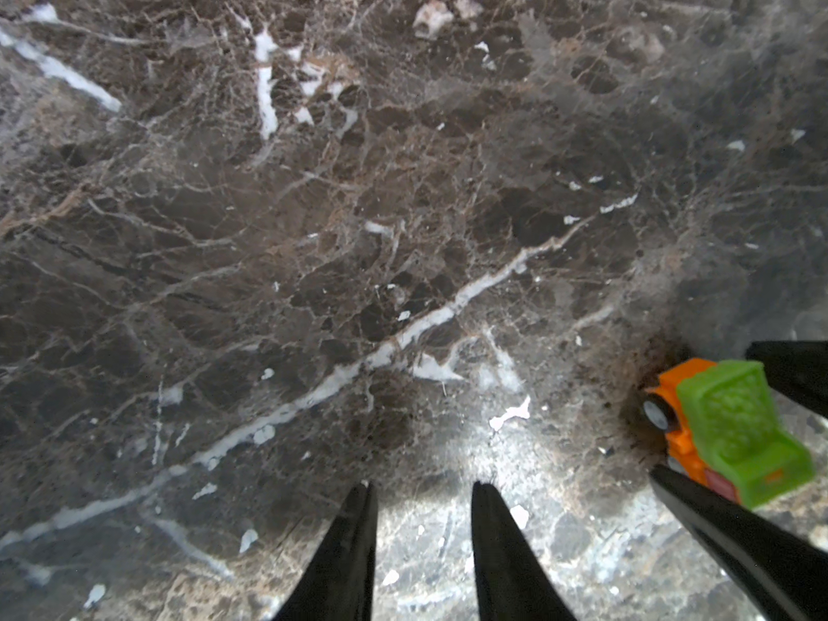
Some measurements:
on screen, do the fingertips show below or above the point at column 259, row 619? The fingertips appear above the point at column 259, row 619 in the picture.
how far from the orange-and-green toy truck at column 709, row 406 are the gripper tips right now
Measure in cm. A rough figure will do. Around 10 cm, I'd say.
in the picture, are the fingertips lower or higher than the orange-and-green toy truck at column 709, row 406 In the picture, the fingertips appear lower than the orange-and-green toy truck at column 709, row 406.
